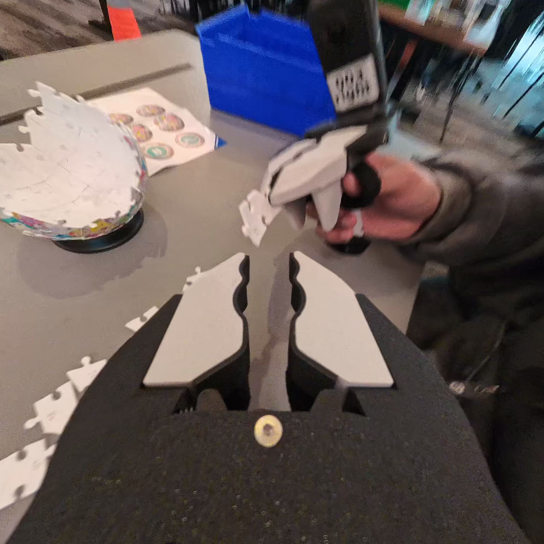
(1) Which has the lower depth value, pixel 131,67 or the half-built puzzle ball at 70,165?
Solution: half-built puzzle ball at 70,165
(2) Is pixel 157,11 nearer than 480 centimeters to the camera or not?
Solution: Yes
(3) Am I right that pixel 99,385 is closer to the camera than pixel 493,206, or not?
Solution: Yes
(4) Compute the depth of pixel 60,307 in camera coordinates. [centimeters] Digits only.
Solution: 20.4
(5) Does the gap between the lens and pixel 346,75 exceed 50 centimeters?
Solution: No
